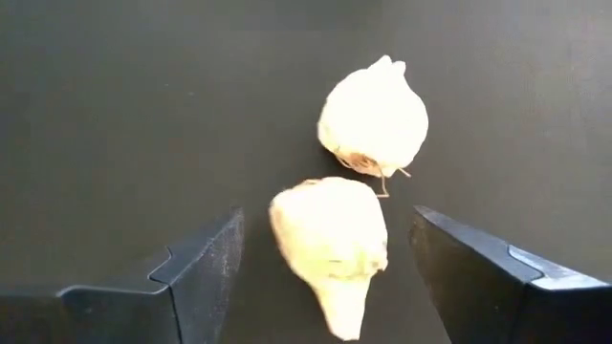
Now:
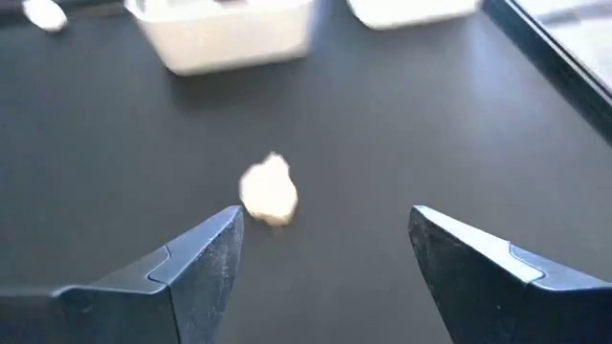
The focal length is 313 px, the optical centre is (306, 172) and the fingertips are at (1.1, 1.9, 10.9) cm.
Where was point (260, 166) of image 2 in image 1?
[361, 71]
